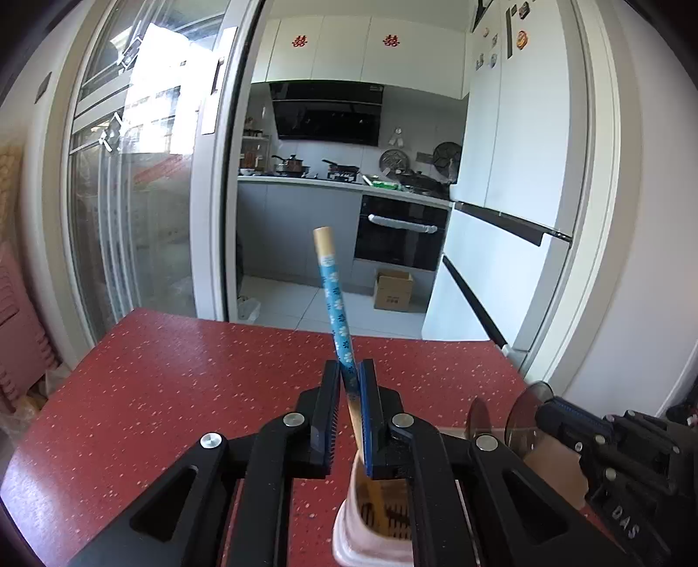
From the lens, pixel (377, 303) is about 1773 millimetres away.
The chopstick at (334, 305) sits 115 millimetres from the camera.
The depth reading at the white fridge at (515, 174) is 572 millimetres.
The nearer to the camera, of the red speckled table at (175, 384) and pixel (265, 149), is the red speckled table at (175, 384).
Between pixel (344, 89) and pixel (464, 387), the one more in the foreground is pixel (464, 387).
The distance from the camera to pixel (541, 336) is 485 millimetres.
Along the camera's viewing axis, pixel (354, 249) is 1824 millimetres out.
